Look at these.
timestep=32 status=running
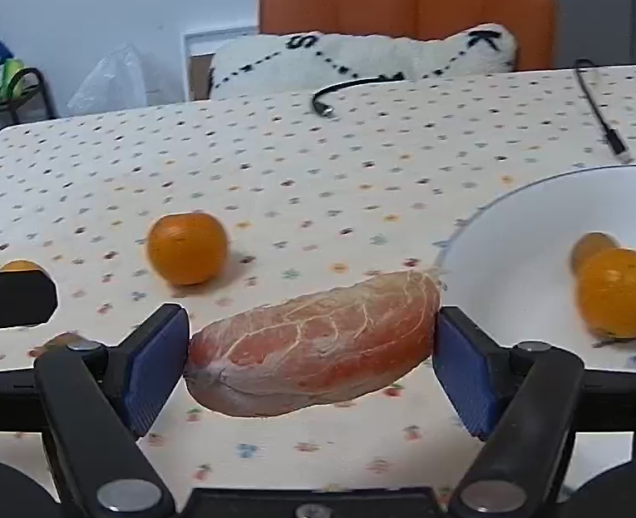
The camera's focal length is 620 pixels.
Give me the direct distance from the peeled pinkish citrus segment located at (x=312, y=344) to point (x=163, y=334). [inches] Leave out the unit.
1.2

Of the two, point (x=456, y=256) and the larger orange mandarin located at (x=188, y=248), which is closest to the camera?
point (x=456, y=256)

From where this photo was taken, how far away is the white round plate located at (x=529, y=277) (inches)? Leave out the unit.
10.6

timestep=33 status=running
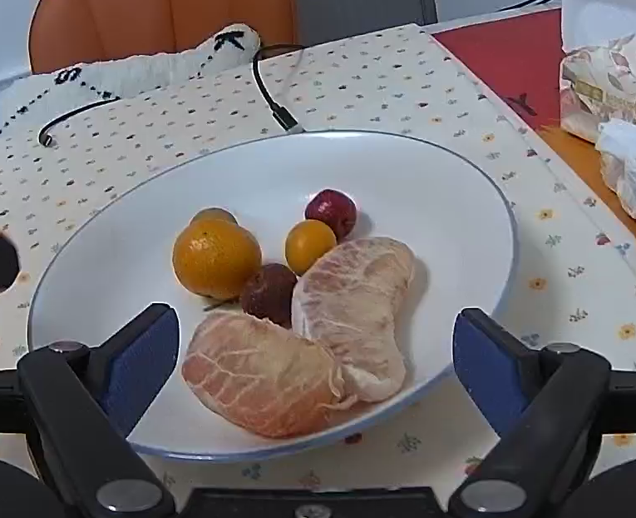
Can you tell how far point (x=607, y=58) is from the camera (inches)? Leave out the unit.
12.0

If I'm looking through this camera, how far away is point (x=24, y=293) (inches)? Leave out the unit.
13.0

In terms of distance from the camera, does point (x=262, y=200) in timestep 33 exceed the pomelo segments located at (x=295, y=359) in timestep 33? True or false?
true

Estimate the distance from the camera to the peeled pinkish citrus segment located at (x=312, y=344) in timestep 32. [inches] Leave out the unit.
5.0

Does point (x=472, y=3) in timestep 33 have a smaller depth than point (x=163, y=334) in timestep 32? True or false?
false

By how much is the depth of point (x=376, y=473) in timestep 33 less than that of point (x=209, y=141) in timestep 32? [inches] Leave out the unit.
11.0

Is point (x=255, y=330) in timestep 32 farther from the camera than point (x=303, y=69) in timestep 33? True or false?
false

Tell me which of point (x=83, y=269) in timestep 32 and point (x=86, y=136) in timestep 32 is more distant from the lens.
point (x=86, y=136) in timestep 32

